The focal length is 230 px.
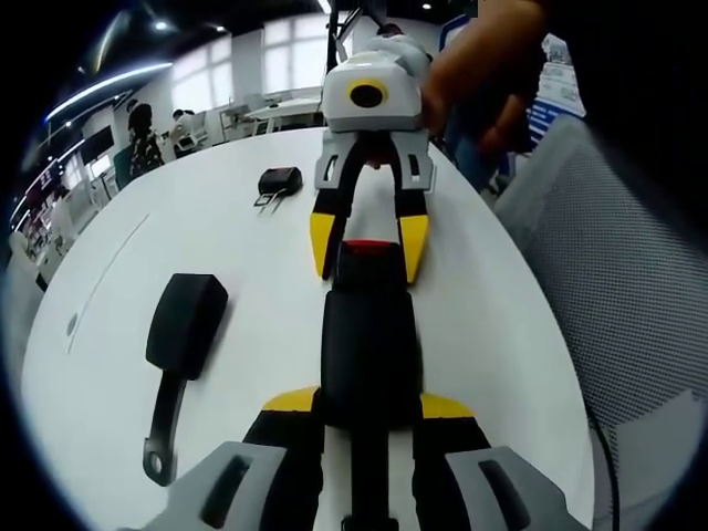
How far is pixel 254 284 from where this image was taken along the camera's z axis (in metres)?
0.171

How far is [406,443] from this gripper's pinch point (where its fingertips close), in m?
0.033

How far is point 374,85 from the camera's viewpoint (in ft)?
0.402

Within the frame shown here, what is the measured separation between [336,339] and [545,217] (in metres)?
0.244

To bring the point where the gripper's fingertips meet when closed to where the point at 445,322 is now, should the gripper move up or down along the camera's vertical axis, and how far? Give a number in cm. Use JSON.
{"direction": "up", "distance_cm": 3.3}

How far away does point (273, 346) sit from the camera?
13.8 centimetres

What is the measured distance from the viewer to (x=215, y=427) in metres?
0.099

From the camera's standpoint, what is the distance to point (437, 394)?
0.122 meters

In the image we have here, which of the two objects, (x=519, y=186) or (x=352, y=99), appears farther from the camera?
(x=519, y=186)

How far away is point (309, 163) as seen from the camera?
345mm

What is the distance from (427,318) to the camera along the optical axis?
0.156m

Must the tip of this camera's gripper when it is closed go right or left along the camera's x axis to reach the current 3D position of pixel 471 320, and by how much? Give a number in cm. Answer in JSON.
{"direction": "right", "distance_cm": 7.1}

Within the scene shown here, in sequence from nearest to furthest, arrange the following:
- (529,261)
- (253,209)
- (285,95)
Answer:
(529,261)
(253,209)
(285,95)

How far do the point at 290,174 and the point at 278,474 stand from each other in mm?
290

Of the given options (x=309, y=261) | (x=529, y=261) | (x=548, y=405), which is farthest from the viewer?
(x=529, y=261)

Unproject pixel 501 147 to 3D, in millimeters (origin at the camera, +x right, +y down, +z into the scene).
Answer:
(450, -459, 592)

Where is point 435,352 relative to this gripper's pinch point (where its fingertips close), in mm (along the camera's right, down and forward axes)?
(39, -16, 24)

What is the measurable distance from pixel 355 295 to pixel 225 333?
0.099 m

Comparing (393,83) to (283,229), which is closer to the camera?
(393,83)

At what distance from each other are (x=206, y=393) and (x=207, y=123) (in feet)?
15.474

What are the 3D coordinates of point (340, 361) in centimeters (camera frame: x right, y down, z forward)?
(-1.2, 3.5, 10.4)

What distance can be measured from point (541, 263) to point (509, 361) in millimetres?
135

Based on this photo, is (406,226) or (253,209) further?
(253,209)

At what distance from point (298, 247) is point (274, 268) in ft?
0.100

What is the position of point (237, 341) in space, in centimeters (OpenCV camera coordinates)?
(-8.8, 3.8, 13.9)

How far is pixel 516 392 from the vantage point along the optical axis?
0.118m

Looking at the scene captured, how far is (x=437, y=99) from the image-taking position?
0.569 feet
